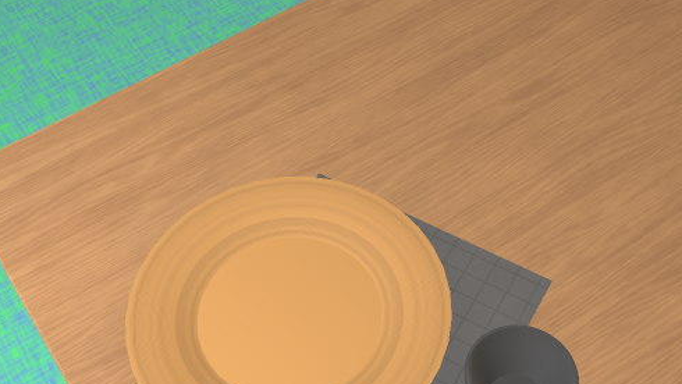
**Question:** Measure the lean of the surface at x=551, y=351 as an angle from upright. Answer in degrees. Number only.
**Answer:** 19

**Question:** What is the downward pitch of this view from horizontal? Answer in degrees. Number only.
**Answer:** 54

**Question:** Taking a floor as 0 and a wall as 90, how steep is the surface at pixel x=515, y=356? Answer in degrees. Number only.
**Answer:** 67

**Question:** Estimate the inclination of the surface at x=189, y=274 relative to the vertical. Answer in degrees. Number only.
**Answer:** 74

